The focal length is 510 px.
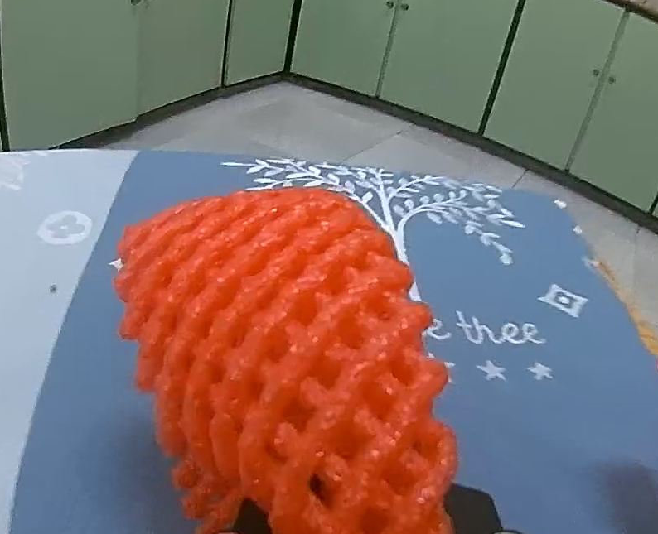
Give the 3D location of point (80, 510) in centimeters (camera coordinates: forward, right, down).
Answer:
(14.1, -8.5, 7.8)

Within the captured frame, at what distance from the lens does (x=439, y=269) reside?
0.281 metres

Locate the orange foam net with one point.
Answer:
(281, 382)

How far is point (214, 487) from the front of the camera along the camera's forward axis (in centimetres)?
9.4

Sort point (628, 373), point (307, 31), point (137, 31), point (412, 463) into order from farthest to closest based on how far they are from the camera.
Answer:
point (307, 31) → point (137, 31) → point (628, 373) → point (412, 463)

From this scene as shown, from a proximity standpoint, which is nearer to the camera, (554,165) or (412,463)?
(412,463)

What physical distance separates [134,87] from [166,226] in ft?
5.362

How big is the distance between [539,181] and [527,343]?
68.15 inches

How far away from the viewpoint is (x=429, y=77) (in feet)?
6.259

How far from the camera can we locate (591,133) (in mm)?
1654

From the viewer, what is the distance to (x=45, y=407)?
0.170 metres

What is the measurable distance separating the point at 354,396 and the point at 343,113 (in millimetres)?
2044

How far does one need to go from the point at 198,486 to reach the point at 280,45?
2.272 metres

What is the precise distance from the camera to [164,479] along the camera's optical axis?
157 millimetres

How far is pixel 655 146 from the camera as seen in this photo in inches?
60.25

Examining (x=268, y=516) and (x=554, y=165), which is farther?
(x=554, y=165)

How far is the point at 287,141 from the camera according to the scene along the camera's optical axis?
1709 millimetres

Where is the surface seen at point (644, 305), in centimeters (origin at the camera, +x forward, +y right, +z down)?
(124.5, 89.1, 9.0)
